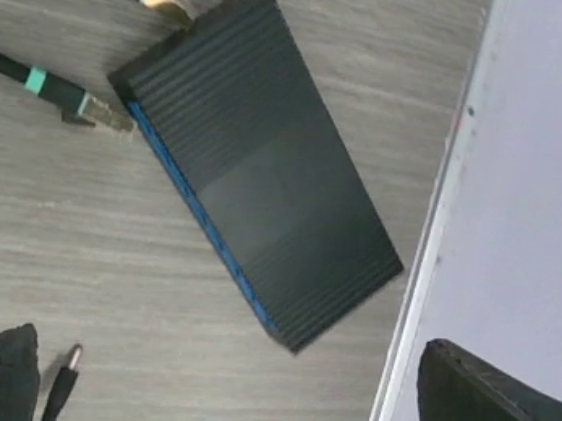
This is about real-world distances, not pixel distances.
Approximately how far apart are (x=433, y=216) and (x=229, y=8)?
157mm

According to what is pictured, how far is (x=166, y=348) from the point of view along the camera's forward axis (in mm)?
313

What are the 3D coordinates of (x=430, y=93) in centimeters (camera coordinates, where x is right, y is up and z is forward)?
(7.1, 5.6, 34.8)

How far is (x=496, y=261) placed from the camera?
36.1 cm

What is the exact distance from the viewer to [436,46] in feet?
1.132

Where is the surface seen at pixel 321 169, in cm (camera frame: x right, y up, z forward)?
(1.6, 1.7, 30.0)

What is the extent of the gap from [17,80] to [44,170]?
0.121ft

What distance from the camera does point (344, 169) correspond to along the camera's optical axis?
305 mm

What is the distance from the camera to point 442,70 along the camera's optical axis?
1.148 ft

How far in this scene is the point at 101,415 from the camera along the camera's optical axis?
0.305 metres

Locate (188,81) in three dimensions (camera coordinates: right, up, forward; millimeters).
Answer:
(-35, 48, 266)

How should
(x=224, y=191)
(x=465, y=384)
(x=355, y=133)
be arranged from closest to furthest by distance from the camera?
(x=465, y=384)
(x=224, y=191)
(x=355, y=133)

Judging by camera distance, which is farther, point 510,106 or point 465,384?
point 510,106

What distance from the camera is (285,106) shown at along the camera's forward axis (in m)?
0.286

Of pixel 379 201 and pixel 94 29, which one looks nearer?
pixel 94 29

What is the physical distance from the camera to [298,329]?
1.014 ft

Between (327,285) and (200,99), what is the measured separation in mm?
101

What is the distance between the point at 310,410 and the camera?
14.04 inches

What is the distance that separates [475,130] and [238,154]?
145mm

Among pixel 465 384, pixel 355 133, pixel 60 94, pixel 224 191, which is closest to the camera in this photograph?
pixel 465 384

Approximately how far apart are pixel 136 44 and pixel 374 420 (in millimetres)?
232

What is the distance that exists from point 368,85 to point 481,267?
0.372ft

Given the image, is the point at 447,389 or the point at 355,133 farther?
the point at 355,133
